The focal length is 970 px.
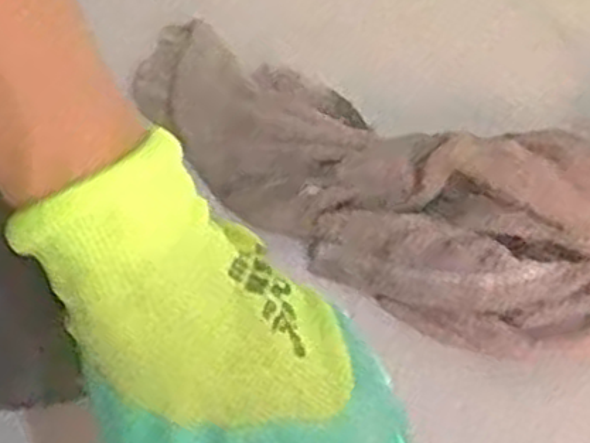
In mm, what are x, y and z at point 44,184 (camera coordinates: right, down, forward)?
(-73, -11, 279)

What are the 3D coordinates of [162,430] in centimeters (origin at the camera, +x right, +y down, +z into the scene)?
(-3.7, 5.8, 27.5)

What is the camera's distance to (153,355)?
27.4 centimetres

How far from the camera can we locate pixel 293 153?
50.9 cm

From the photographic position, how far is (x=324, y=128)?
52.5 centimetres

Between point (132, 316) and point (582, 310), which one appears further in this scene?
point (582, 310)

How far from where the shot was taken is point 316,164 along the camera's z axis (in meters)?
0.502

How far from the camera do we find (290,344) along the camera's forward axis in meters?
0.291

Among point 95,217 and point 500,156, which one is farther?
point 500,156

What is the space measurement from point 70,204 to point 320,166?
9.56 inches

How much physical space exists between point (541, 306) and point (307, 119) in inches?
6.46

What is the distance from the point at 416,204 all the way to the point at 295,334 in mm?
193

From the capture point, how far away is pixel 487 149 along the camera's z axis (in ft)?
1.567

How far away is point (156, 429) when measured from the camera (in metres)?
0.276

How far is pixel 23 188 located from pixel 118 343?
5.3 centimetres

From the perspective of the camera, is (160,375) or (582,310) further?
(582,310)

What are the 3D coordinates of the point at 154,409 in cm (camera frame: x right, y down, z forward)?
(-3.9, 5.2, 27.4)

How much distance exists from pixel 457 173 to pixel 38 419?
226 millimetres

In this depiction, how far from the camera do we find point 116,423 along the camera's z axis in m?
0.284

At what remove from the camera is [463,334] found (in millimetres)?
457
